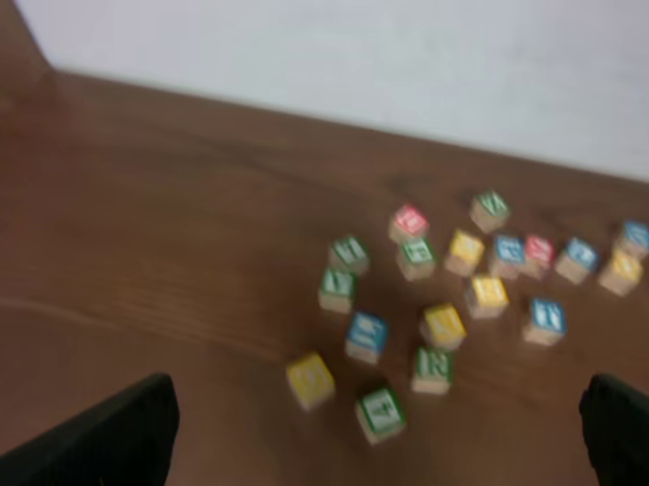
For it to be horizontally centred in the picture, the yellow block near (x=468, y=247) would have to travel to the left.
In camera directions, the yellow block near (x=468, y=247) must be moved to the yellow cube near (x=308, y=375) by 156 millimetres to the left, 108 millimetres down and 100 millimetres back.
